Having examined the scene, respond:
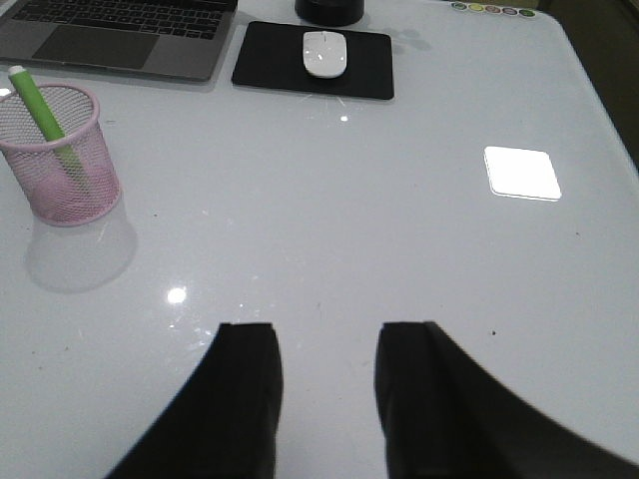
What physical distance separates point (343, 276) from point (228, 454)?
0.374 metres

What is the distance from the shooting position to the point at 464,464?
74mm

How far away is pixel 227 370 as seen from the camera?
0.093 m

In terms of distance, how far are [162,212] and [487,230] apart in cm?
32.1

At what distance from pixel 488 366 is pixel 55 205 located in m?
0.392

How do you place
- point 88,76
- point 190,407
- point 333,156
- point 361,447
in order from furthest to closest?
point 88,76 → point 333,156 → point 361,447 → point 190,407

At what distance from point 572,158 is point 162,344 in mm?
488

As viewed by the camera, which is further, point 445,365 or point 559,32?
point 559,32

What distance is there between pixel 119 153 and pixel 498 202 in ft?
1.328

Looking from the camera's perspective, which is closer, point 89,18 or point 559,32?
point 89,18

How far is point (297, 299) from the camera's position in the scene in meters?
0.424

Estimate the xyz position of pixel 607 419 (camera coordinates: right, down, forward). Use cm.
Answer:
(22.1, 14.5, 37.6)

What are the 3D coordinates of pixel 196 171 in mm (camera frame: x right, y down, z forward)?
(-127, -60, 517)

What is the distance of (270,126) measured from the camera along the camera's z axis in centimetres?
57.4

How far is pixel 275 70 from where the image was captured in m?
0.645

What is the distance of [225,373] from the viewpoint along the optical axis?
0.303 feet

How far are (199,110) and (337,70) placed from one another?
18.3 cm

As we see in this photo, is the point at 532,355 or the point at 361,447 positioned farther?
the point at 532,355

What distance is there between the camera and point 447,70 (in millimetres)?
678

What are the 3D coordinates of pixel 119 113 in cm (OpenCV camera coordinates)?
(-22.7, -13.2, 57.0)

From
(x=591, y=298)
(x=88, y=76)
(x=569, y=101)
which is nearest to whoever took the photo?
(x=591, y=298)

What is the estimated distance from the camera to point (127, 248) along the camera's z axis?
0.446 meters

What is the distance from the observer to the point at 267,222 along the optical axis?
18.85 inches
